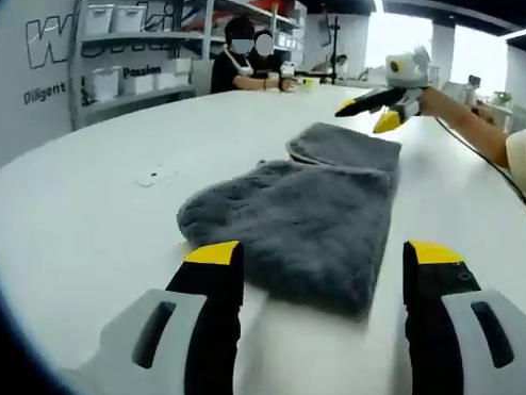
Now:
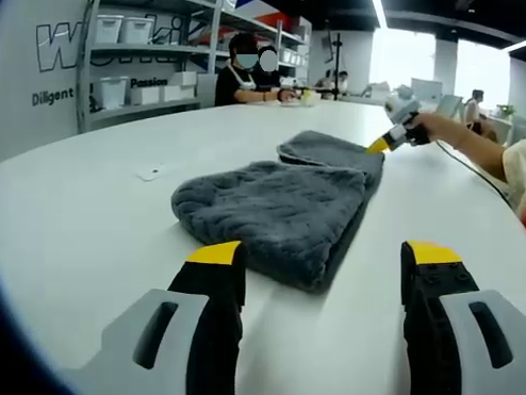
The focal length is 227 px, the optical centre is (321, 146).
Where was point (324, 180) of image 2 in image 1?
[347, 183]
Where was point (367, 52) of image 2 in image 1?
[363, 36]
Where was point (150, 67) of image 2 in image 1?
[143, 55]
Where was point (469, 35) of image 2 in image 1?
[466, 21]
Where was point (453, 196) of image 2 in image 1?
[471, 195]
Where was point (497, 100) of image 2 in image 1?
[494, 87]
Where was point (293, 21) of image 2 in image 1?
[288, 5]
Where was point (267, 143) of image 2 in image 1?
[274, 138]
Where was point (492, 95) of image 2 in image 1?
[489, 82]
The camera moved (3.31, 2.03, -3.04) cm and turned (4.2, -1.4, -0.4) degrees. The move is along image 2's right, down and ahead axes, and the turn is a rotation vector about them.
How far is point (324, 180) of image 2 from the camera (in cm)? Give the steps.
In image 1: (347, 183)
Lens distortion: small
Without the rotation = (347, 183) rotated by (-4.2, 1.4, 0.4) degrees = (353, 201)
Parallax in x = 353 - 324 = 29 px
Pixels from centre = 353 - 321 = 32 px
Depth = (focal length * move right - pixels from centre * move ahead) / parallax = (227 * 3.31 - 32 * (-3.04)) / 29 = (751.37 - (-97.28)) / 29 = 848.65 / 29 = 29.3 cm
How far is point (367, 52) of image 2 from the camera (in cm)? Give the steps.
In image 1: (363, 36)
Lens distortion: too large to triangulate
Estimated depth ≈ 593.2 cm
